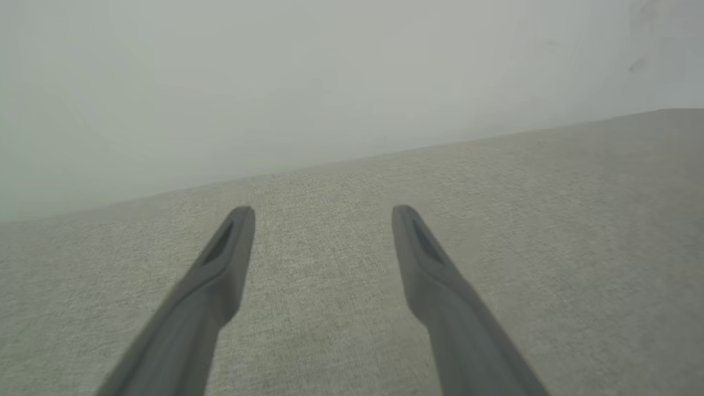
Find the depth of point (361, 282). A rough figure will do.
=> From the viewpoint of this photo, point (361, 282) is 0.20 meters away.
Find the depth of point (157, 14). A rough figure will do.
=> From the viewpoint of this photo, point (157, 14) is 0.37 meters away.
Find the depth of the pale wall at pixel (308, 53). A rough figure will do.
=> From the viewpoint of this photo, the pale wall at pixel (308, 53) is 0.44 meters away.
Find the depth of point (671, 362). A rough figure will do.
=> From the viewpoint of this photo, point (671, 362) is 0.15 meters away.
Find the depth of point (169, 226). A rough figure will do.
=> From the viewpoint of this photo, point (169, 226) is 0.27 meters away.
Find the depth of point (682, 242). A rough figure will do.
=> From the viewpoint of this photo, point (682, 242) is 0.22 meters away.
